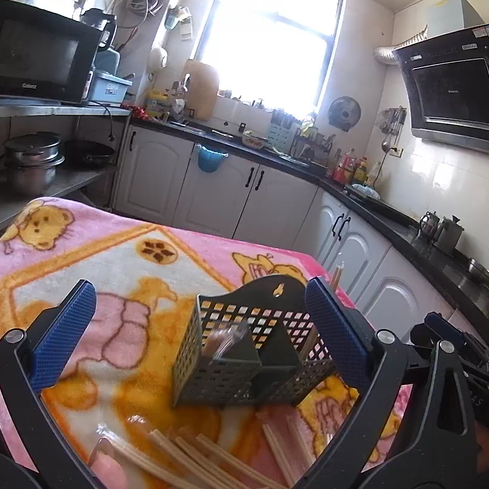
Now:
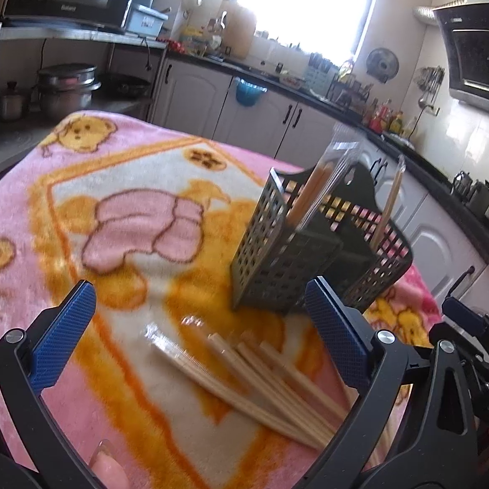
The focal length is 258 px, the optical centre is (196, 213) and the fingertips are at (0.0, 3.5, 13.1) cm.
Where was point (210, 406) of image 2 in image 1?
[153, 484]
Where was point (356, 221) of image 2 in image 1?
[290, 325]
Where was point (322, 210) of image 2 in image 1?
[253, 321]
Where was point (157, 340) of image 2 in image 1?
[106, 435]
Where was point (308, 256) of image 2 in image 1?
[231, 373]
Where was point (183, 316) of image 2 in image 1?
[129, 415]
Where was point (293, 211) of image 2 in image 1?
[209, 343]
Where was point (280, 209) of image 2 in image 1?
[198, 340]
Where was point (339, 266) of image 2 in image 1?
[264, 375]
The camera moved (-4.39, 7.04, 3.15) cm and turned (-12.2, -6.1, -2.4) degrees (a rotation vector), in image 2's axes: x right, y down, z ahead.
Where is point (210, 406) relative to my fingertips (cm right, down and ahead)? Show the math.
Same point in image 1: (153, 484)
Lens distortion: too large to triangulate
Depth by eye ~ 15.6 cm
Right of the camera ~ 1.1 cm
Down from the camera ~ 14.6 cm
From the fingertips = (right, down, depth) - fingertips = (1.1, 14.6, 15.6) - (0.0, 3.5, 13.1) = (1.1, 11.1, 2.5) cm
Between the fingers? no
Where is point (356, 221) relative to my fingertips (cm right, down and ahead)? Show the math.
Same point in image 1: (290, 325)
Lens distortion: too large to triangulate
Depth by eye ~ 26.1 cm
Right of the camera ~ 18.9 cm
Down from the camera ~ 0.9 cm
From the fingertips = (right, down, depth) - fingertips = (18.9, 0.9, 26.1) - (0.0, 3.5, 13.1) = (18.9, -2.6, 13.0) cm
Between the fingers? no
